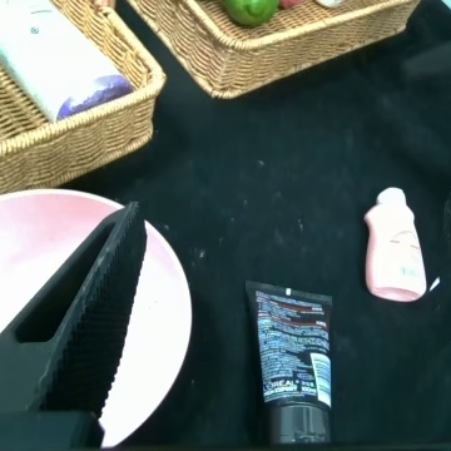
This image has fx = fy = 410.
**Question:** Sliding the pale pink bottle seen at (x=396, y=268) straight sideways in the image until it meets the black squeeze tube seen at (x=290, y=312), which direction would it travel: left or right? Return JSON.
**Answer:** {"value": "left"}

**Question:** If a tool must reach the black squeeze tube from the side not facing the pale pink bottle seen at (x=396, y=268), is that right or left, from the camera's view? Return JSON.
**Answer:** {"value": "left"}

